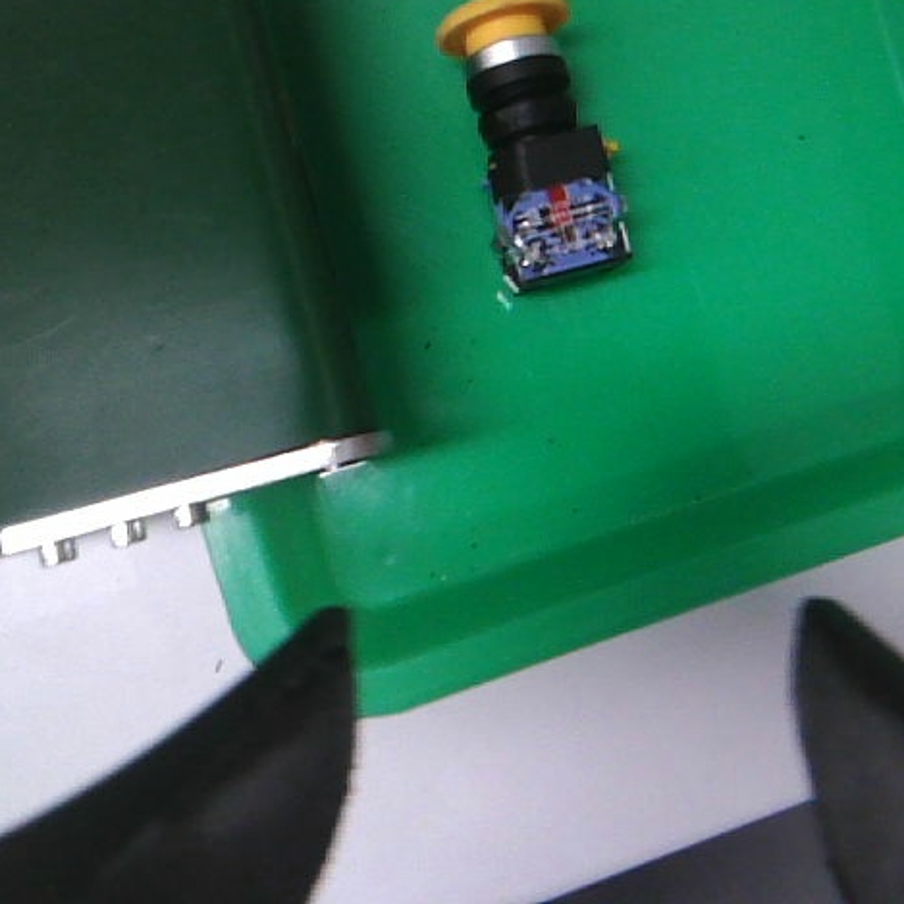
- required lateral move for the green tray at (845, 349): Right.
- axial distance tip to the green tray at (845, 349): 19.2 cm.
